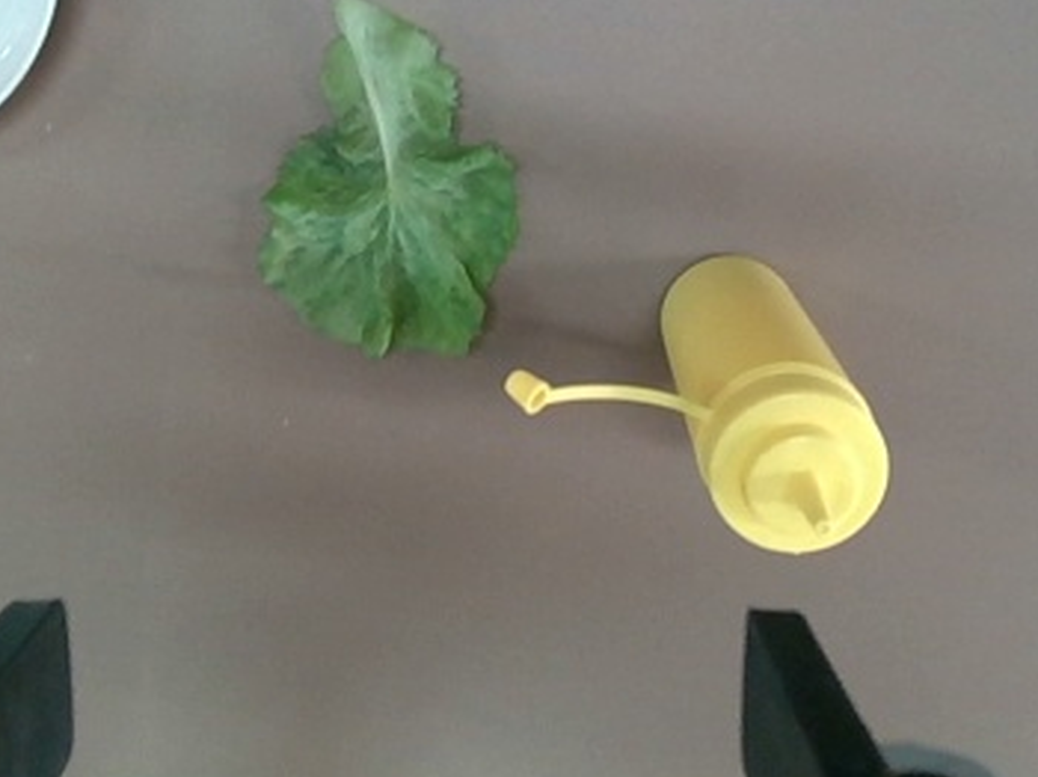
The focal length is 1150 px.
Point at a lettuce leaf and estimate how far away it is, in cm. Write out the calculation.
Pixel: (389, 238)
Edge pixels: (344, 341), (446, 65)
Size in the image = √((446 - 344)² + (341 - 65)²) = 294 px
Actual size ≈ 14.0 cm
Distance from the camera = focal length · actual size / size in the image = 1150 · 14.0 / 294 = 54.8 cm
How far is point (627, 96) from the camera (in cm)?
52.6
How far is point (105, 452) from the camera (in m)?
0.583
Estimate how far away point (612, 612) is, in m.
0.593
